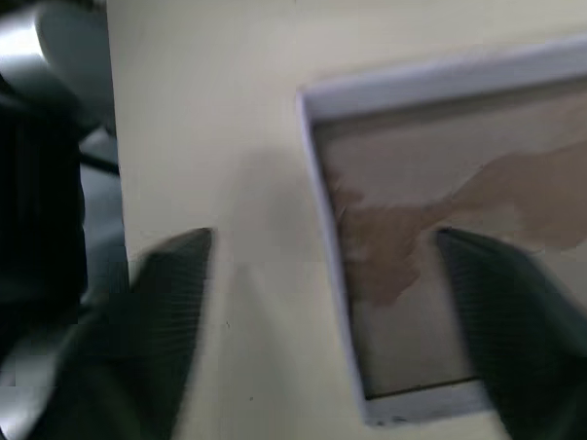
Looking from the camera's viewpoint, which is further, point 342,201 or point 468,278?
point 342,201

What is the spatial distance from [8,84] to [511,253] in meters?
0.320

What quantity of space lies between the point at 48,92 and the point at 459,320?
30.3 centimetres

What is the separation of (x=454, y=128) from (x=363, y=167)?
0.108 ft

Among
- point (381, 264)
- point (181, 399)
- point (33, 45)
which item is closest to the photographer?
point (181, 399)

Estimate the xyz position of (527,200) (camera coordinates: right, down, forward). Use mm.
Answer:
(72, -6, 118)

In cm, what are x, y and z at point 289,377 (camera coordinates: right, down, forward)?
(-0.1, 4.5, 11.0)

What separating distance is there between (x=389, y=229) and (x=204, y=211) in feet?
0.194

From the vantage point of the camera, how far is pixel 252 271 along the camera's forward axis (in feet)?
0.393

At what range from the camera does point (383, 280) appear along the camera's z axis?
112 millimetres

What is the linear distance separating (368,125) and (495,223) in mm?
50

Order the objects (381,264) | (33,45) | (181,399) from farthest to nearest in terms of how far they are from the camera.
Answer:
(33,45), (381,264), (181,399)

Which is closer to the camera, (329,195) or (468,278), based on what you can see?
(468,278)

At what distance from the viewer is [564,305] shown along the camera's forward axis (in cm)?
6.3

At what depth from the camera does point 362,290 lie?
0.112 metres

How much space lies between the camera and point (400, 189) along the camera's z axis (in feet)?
0.393

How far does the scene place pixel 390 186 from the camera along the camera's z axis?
0.394 ft

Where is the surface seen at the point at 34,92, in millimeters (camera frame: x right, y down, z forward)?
(-184, -90, 268)

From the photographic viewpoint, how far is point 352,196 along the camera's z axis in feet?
0.393

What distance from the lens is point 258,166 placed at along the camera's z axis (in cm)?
12.9

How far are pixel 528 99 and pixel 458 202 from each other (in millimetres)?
44

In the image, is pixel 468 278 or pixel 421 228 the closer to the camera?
pixel 468 278

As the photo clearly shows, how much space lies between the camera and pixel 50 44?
0.836 ft
